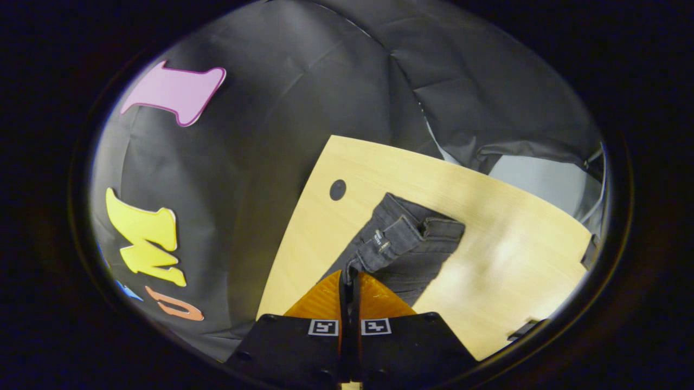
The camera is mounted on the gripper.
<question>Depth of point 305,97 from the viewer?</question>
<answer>14.8 inches.</answer>
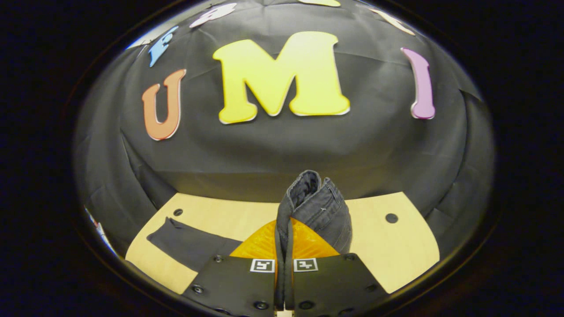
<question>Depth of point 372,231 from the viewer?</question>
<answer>13.0 inches.</answer>
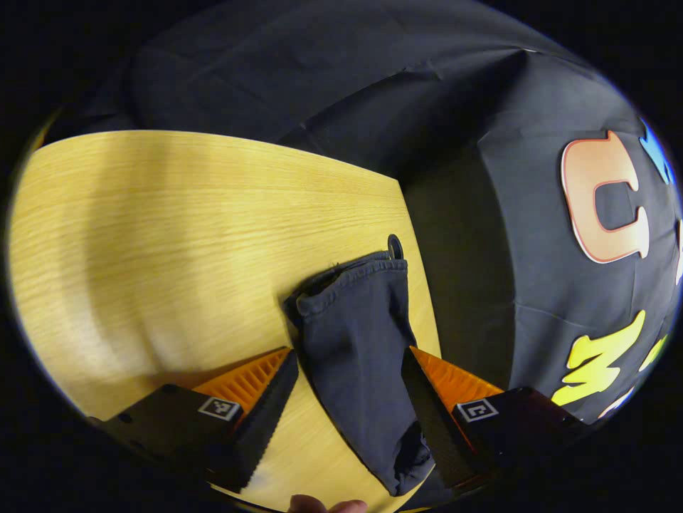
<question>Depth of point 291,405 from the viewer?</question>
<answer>4.9 inches.</answer>
